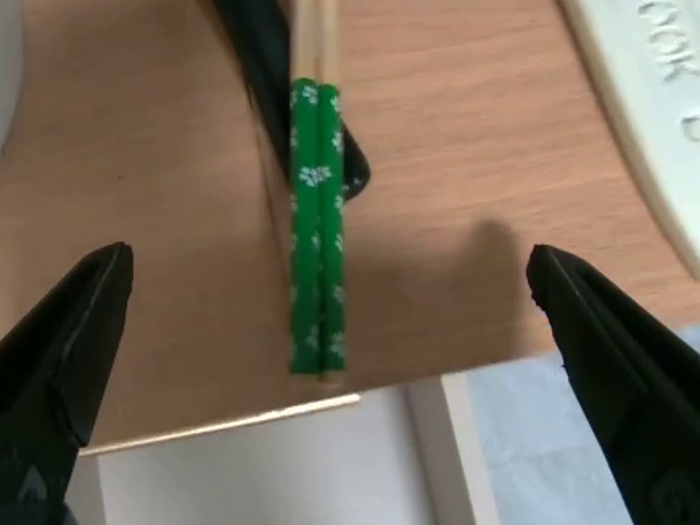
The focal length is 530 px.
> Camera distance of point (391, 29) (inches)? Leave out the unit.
5.7
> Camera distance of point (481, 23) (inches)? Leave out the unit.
5.8
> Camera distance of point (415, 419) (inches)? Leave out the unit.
21.2
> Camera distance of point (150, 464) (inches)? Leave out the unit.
20.0
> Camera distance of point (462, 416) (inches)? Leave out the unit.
16.4
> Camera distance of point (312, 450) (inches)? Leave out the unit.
20.8
